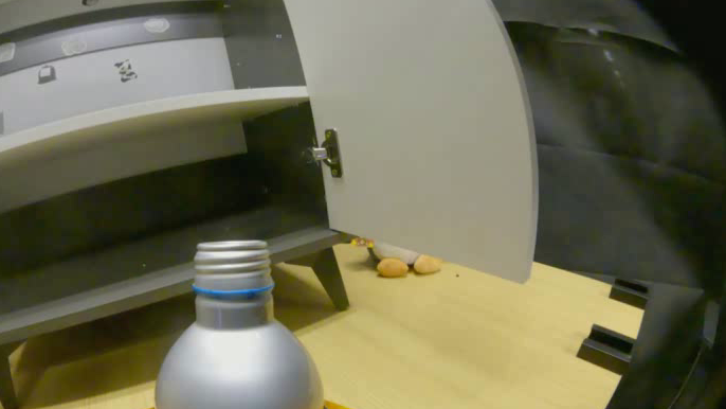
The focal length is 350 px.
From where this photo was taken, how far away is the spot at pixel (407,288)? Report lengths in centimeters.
Roughly 46.6 centimeters
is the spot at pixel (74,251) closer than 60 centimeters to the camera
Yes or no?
Yes
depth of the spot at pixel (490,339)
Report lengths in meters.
Roughly 0.345 meters
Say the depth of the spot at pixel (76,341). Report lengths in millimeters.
Roughly 296 millimeters
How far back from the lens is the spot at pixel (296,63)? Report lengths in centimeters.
Roughly 39.3 centimeters
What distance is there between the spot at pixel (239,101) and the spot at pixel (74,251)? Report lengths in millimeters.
Roughly 370 millimeters
